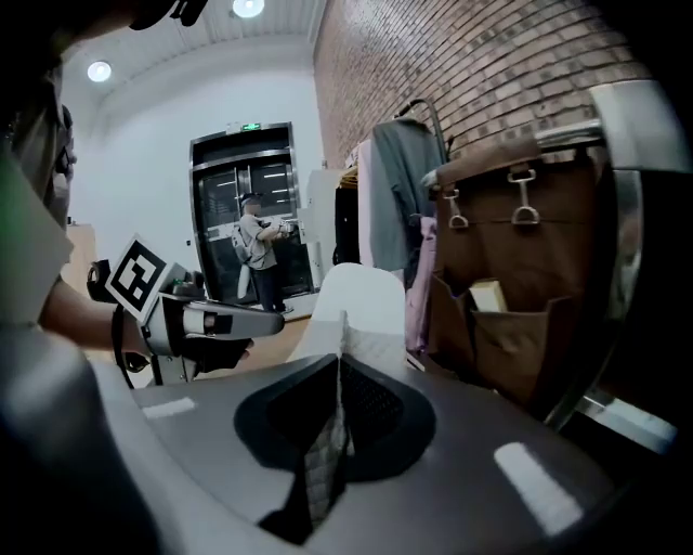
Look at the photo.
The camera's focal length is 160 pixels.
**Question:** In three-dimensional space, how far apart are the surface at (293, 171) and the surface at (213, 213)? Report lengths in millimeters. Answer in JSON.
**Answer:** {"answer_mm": 1641}

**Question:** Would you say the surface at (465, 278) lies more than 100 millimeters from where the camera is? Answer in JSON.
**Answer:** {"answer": true}

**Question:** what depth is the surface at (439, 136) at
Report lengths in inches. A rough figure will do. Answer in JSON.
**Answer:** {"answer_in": 17}

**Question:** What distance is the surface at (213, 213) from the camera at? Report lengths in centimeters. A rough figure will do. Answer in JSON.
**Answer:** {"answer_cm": 242}

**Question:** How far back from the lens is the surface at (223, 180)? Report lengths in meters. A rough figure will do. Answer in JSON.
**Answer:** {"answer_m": 2.36}

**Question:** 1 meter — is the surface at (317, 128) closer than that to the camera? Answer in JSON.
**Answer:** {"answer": false}

